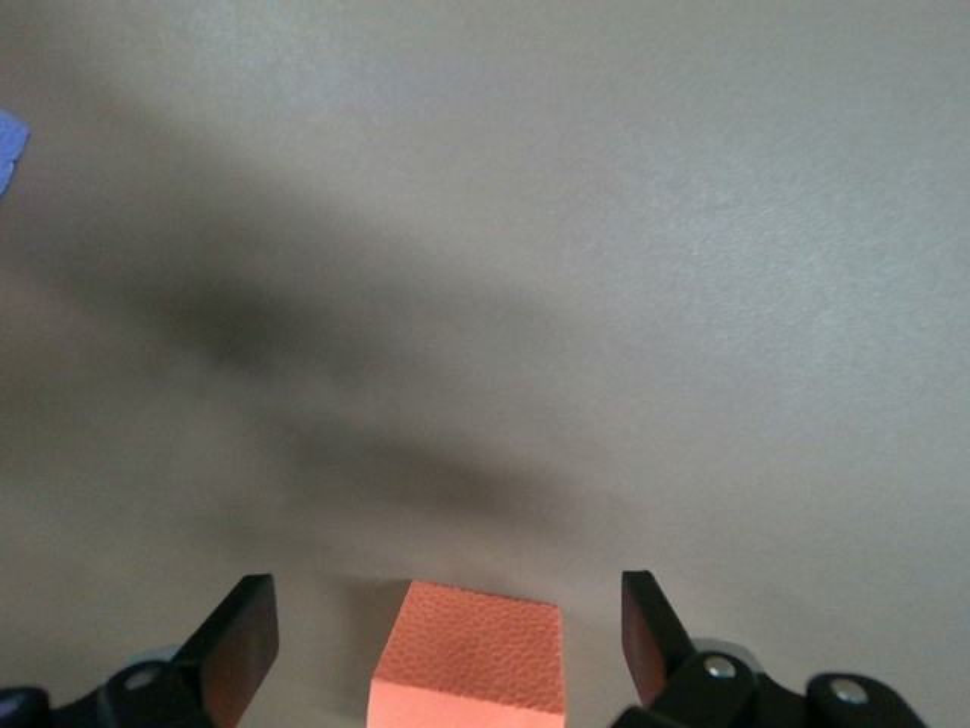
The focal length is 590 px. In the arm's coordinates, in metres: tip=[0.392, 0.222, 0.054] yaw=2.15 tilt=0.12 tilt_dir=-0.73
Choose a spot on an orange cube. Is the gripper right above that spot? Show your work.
Orange cube: pixel (470, 654)
Spot straight below the gripper: (476, 500)
Error right in the image ≈ 0.002 m
Error up in the image ≈ -0.039 m
Image right, in the arm's axes = (cos(yaw), sin(yaw)) = (cos(2.15), sin(2.15)) = (-0.547, 0.837)
Image up, in the arm's axes = (-sin(yaw), cos(yaw)) = (-0.837, -0.547)
Move = error right · image right + error up · image up = 0.002 · (-0.547, 0.837) + (-0.039) · (-0.837, -0.547) = (0.032, 0.023) m
Target = tip + move = (0.392, 0.222) + (0.032, 0.023) = (0.424, 0.245) m
Length of the move = √(0.032² + 0.023²) = 0.039 m
Lined up (within 0.02 m)? 0.039 ≥ 0.02, so no
